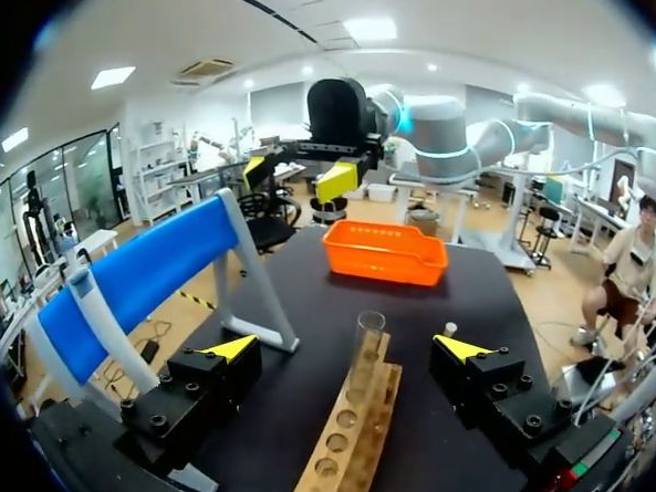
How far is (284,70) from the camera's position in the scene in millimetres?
3573

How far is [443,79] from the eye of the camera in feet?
11.83

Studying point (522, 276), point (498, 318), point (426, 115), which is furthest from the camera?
point (522, 276)

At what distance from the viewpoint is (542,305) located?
1.30 meters

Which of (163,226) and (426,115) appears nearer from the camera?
(163,226)

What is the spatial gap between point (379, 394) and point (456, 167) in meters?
0.37

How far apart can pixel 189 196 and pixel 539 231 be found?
5.87m

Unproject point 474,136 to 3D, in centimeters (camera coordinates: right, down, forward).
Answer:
(28.1, -21.9, 35.8)

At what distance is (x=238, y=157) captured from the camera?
268.0cm

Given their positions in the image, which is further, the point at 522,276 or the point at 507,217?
the point at 507,217

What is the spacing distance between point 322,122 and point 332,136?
0.02 m

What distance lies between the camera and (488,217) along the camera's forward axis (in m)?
3.11

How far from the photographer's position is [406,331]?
1.323 ft

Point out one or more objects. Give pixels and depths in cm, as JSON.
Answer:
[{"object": "test tube", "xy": [366, 349], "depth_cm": 17.1}]

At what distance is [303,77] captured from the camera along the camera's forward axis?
4323mm

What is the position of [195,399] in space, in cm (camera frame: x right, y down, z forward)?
(-4.3, 4.8, 5.4)

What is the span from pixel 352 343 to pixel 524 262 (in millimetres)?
2332

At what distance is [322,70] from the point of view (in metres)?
3.79
